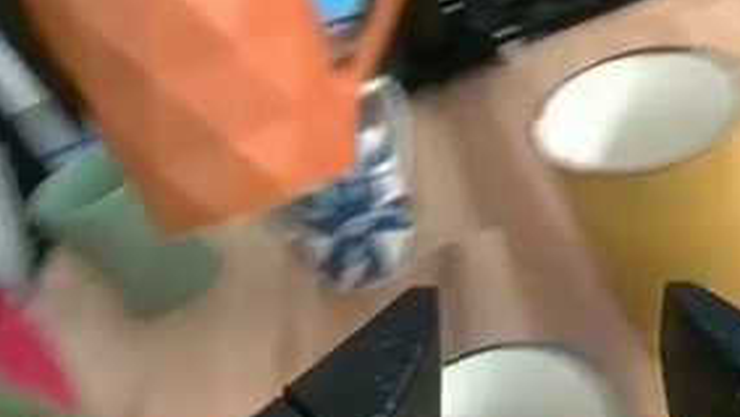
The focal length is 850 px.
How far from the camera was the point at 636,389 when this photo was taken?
0.387 m

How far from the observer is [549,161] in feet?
1.156

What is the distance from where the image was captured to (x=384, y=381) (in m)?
0.077

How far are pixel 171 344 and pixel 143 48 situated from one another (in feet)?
1.129

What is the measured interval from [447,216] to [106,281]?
229 mm

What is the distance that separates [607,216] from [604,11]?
397mm

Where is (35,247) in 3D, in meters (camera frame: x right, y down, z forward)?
(-0.275, 0.032, 0.749)

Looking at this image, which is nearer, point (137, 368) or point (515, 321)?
point (515, 321)

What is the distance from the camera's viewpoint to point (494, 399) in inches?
11.39

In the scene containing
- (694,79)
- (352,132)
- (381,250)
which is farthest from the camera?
(381,250)

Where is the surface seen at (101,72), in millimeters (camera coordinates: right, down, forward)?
(-79, -41, 263)

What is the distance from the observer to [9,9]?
26.7 cm

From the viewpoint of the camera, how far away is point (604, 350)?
0.414m

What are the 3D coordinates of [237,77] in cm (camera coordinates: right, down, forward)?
(-3.8, -3.9, 25.6)

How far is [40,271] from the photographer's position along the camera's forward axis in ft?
2.365

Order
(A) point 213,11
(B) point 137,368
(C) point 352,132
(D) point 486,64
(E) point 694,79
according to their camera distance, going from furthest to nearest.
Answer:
1. (D) point 486,64
2. (B) point 137,368
3. (E) point 694,79
4. (C) point 352,132
5. (A) point 213,11

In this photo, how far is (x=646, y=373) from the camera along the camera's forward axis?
1.286ft

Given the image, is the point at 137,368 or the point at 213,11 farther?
the point at 137,368

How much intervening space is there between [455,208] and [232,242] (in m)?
0.175

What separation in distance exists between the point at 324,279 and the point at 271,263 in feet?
0.180

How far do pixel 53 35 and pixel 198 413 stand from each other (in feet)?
0.956

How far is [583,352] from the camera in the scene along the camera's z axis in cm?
41.8

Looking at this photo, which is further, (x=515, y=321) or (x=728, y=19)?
(x=728, y=19)
